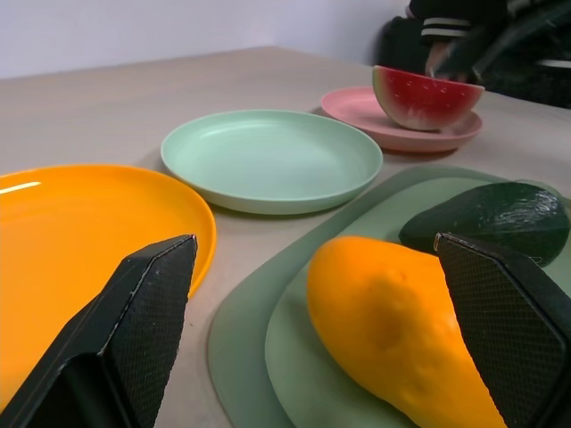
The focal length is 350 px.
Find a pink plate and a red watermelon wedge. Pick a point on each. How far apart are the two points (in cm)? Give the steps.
Pink plate: pixel (452, 137), depth ≈ 35.2 cm
Red watermelon wedge: pixel (423, 102), depth ≈ 35.3 cm
Gap in the image plane ≈ 4.6 cm
Depth gap = 35.3 − 35.2 = 0.1 cm
Straight-line distance = √(gap in the image plane² + depth gap²) = √(4.6² + 0.1²) = 4.6 cm
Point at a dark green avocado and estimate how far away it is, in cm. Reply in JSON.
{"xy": [516, 216], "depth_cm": 18.7}
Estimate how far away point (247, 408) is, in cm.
13.5
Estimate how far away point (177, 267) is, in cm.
8.5
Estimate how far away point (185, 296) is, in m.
0.091
